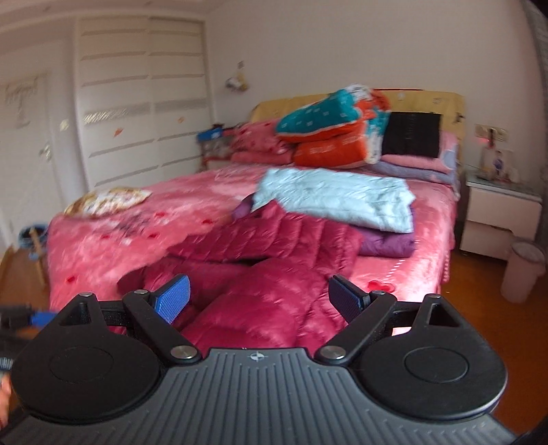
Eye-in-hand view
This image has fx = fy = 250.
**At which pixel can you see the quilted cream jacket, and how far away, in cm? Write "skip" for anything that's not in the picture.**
skip

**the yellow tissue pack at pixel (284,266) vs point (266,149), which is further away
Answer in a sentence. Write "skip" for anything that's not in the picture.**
skip

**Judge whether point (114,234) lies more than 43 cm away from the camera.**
yes

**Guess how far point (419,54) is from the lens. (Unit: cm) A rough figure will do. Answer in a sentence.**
The depth of point (419,54) is 121 cm.

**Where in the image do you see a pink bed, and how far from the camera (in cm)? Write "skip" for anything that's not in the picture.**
(103,253), 68 cm

